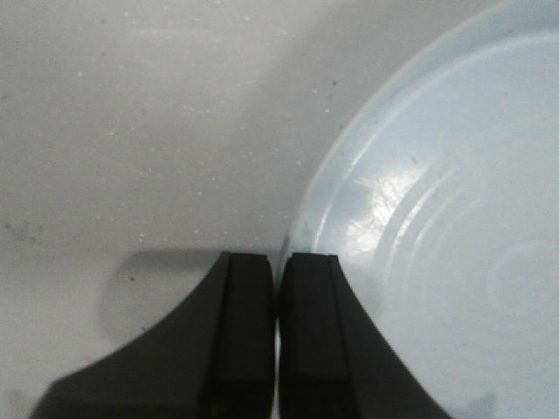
Seen from the camera, of pixel (492, 99) and pixel (521, 398) the further one is pixel (521, 398).
In this photo, of pixel (472, 391) and pixel (107, 291), the one closer to the camera is pixel (107, 291).
The segment joining pixel (231, 120) and pixel (521, 398) has a length of 0.142m.
Relative to the camera, pixel (231, 120) sits at a depth of 0.121m.
The estimated distance from pixel (492, 99) to pixel (107, 291) is 0.128m.
The camera's distance to pixel (79, 249) comes out to 0.124m.
The distance from the camera to pixel (157, 308) is 0.132m.
